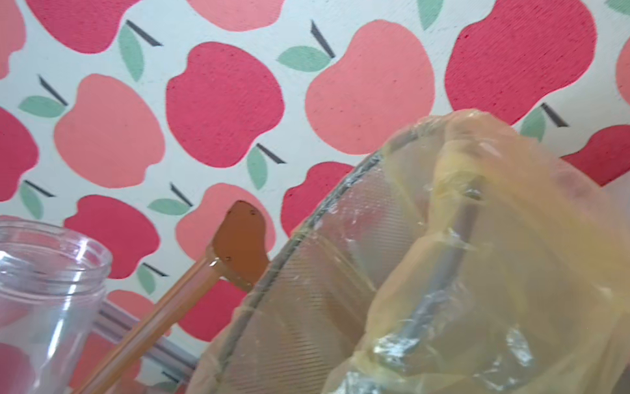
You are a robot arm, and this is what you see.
Question: Which of the surface at [131, 298] and the surface at [283, 285] is at the front, depth-wise?
Answer: surface at [283, 285]

Question: Quick one: the surface at [467, 282] or the surface at [562, 199], which is farther out from the camera?
Answer: surface at [562, 199]

Question: Would you say the surface at [177, 80] sits under 10 in away from the camera? True or false?
Answer: False.

Question: Which would the camera see as farther away: the surface at [593, 268] or the surface at [394, 23]?
Answer: surface at [394, 23]

